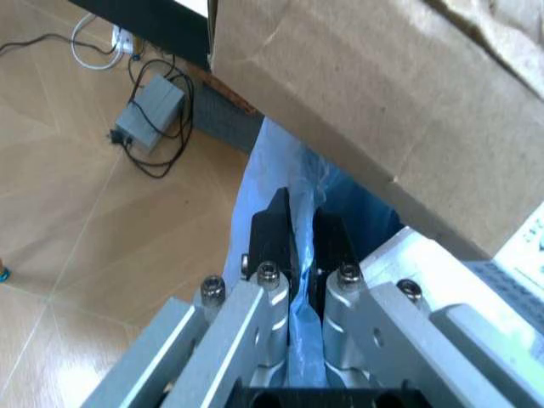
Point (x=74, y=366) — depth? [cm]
69.2 cm.
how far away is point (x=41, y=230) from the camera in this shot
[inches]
30.9 in.
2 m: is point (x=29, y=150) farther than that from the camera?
No.
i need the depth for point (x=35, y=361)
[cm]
66.8 cm.
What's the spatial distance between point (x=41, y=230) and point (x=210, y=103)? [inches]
23.5 in.
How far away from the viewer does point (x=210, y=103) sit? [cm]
101.6 cm.
